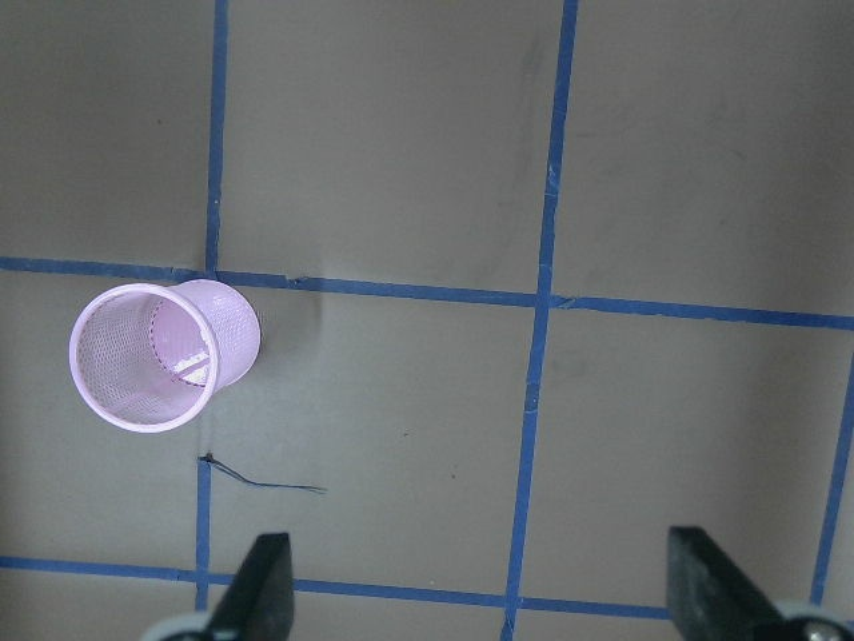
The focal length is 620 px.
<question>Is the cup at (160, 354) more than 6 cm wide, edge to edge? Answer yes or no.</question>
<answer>yes</answer>
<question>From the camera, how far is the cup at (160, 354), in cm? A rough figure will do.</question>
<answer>It's 46 cm away.</answer>
